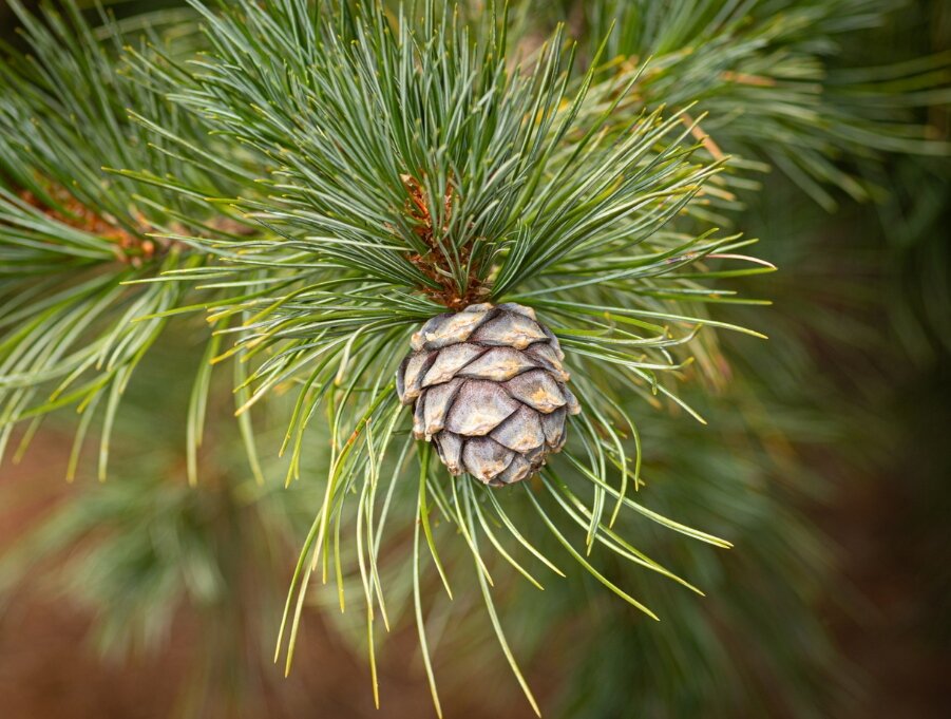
Input: How much is the width of the pine cone at x=489, y=391 (centimetres)? Reply in plain English.
Output: That'd be about 5.4 cm.
Input: Can you tell how far the pine cone at x=489, y=391 is from the camera (centimetres)? Reply in plain English.
Output: I'd estimate 40.9 cm.
